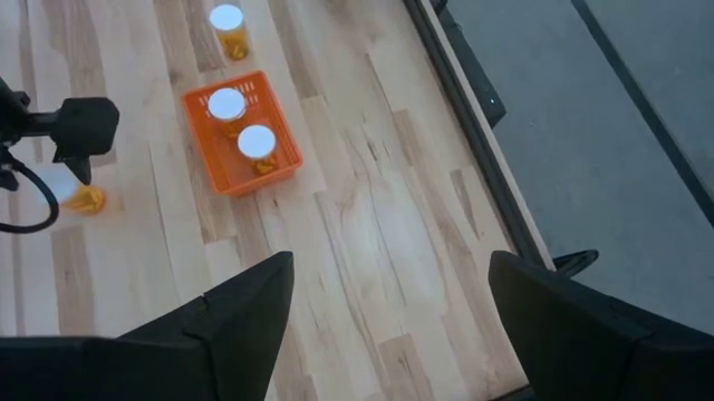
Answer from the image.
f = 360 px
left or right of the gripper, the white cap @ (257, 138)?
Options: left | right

left

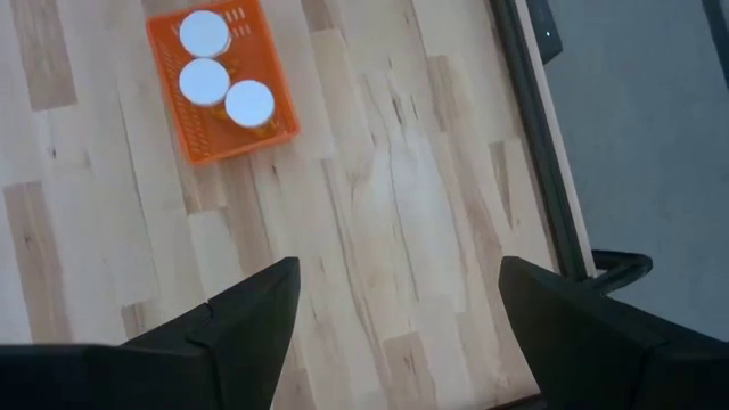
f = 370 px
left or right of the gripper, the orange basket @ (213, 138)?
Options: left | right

left

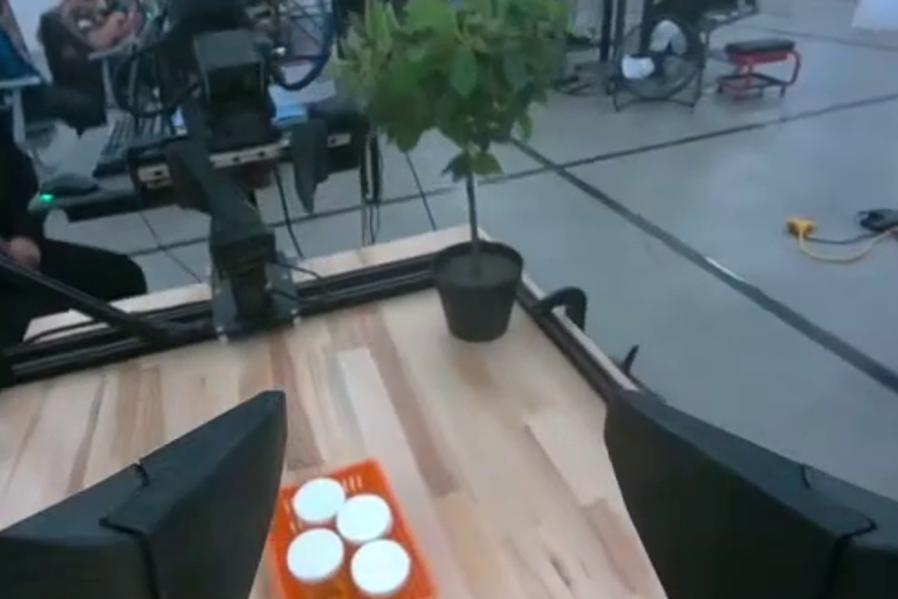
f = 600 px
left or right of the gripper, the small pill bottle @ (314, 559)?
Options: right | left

left

